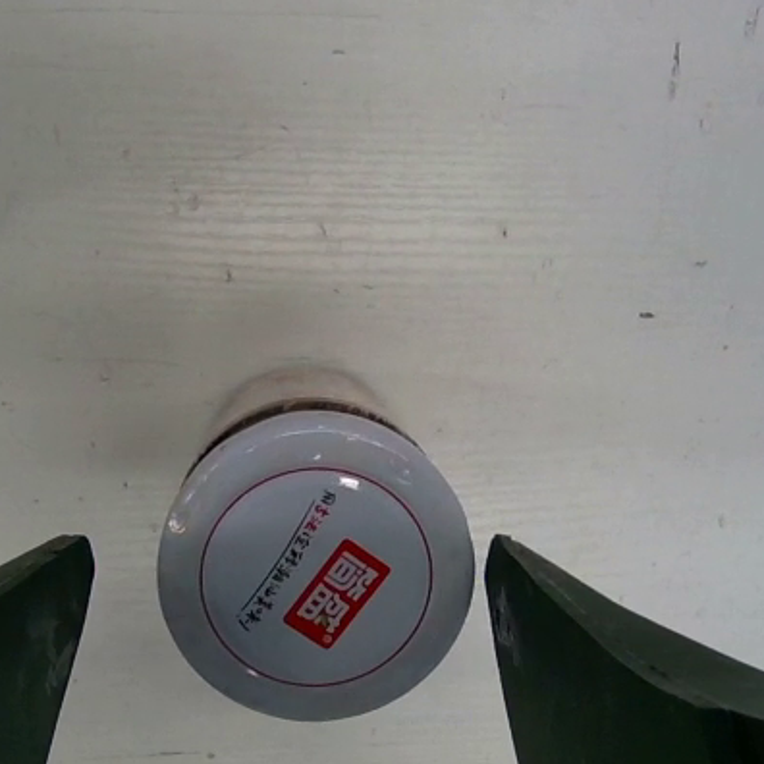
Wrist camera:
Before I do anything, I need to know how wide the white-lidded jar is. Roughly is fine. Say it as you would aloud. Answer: six centimetres
